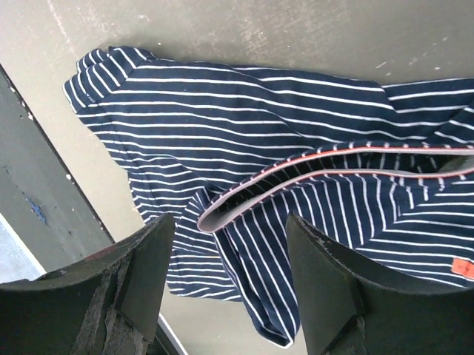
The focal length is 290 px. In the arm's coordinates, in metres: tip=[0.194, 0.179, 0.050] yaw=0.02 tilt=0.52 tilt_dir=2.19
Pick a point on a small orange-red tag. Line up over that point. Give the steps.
Small orange-red tag: pixel (463, 268)
Spot straight below the gripper: (239, 203)
Error right in the picture ≈ 0.122 m
Error up in the picture ≈ -0.024 m
Picture right, in the arm's axes = (cos(yaw), sin(yaw)) = (cos(0.02), sin(0.02)) = (1.000, 0.020)
Picture up, in the arm's axes = (-sin(yaw), cos(yaw)) = (-0.020, 1.000)
Move = error right · picture right + error up · picture up = 0.122 · (1.000, 0.020) + (-0.024) · (-0.020, 1.000) = (0.122, -0.022) m
Goal = tip + move = (0.194, 0.179) + (0.122, -0.022) = (0.316, 0.157) m
Distance to move = √(0.122² + (-0.022)²) = 0.124 m
Lined up already (within 0.02 m)? 0.124 ≥ 0.02, so no
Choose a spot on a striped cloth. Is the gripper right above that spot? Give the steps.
Striped cloth: pixel (226, 148)
Spot straight below the gripper: (239, 203)
Error right in the picture ≈ -0.009 m
Error up in the picture ≈ 0.030 m
Picture right, in the arm's axes = (cos(yaw), sin(yaw)) = (cos(0.02), sin(0.02)) = (1.000, 0.020)
Picture up, in the arm's axes = (-sin(yaw), cos(yaw)) = (-0.020, 1.000)
Move = error right · picture right + error up · picture up = -0.009 · (1.000, 0.020) + 0.030 · (-0.020, 1.000) = (-0.010, 0.030) m
Goal = tip + move = (0.194, 0.179) + (-0.010, 0.030) = (0.184, 0.209) m
Distance to move = √((-0.010)² + 0.030²) = 0.032 m
Lined up (within 0.02 m)? 0.032 ≥ 0.02, so no
